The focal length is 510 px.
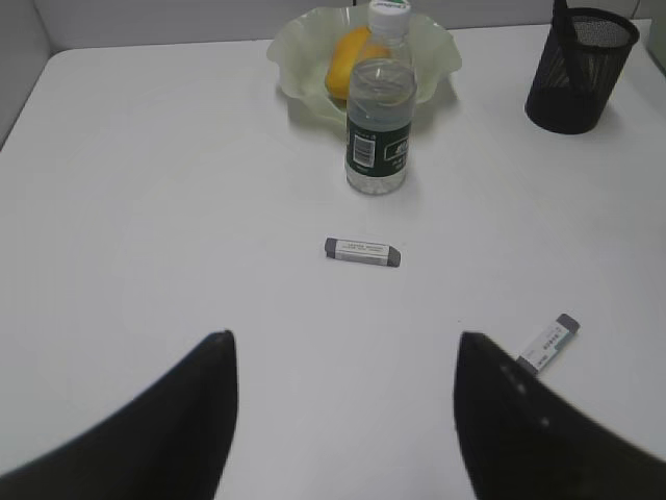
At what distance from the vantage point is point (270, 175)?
510 mm

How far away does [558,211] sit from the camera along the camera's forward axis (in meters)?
0.474

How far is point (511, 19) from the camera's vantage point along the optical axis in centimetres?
68.9

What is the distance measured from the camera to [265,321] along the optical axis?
1.310 feet

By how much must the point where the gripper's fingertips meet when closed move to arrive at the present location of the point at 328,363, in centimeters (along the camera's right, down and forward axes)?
(-0.6, 6.2, 25.6)

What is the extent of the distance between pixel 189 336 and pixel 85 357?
7.5 centimetres

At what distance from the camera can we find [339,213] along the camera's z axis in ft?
1.561

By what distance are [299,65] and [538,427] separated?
56.5 centimetres

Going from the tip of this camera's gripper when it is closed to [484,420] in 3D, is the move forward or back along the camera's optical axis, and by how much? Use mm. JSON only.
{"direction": "back", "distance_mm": 21}

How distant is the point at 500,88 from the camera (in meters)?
0.606

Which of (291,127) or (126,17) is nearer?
(291,127)

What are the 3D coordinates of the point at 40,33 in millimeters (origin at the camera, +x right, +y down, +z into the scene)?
(-358, -240, 630)

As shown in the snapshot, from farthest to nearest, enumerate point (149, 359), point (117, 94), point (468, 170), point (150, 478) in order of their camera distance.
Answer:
1. point (117, 94)
2. point (468, 170)
3. point (149, 359)
4. point (150, 478)

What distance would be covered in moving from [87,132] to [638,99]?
2.017 feet

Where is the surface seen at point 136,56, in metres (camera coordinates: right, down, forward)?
(-0.250, -0.221, 0.657)

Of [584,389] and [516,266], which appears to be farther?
[516,266]

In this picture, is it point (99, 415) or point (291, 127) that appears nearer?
point (99, 415)

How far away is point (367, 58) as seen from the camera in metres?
0.412

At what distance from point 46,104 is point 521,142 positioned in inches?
20.90

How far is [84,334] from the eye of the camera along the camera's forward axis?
393 mm

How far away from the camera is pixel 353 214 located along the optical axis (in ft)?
1.557

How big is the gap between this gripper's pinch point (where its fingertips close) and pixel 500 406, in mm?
40

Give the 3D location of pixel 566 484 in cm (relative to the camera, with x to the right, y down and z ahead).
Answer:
(3.0, 3.2, 6.6)

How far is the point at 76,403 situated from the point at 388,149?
30.9 centimetres

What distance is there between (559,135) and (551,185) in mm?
81

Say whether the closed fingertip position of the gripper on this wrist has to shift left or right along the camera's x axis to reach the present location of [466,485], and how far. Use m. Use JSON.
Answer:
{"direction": "right", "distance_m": 0.080}

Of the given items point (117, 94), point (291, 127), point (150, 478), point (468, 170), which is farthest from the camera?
point (117, 94)
